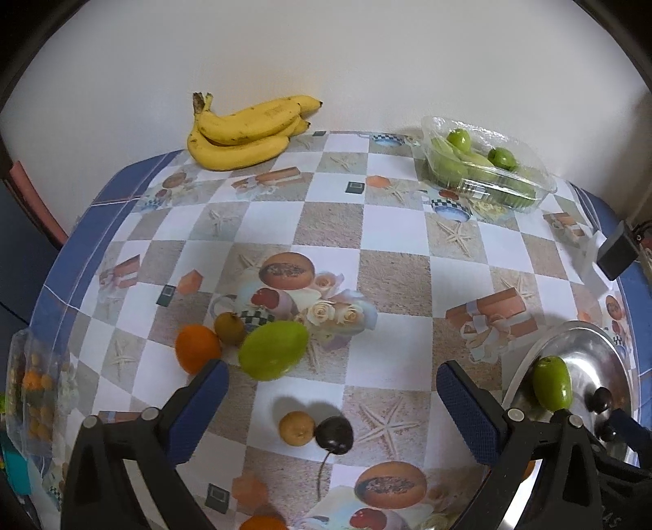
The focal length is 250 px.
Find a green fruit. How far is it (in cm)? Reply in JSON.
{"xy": [272, 348], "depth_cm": 16.1}
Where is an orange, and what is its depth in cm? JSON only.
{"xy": [198, 345], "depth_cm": 16.6}
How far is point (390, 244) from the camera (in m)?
0.234
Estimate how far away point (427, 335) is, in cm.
19.0
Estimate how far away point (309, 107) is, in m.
0.314
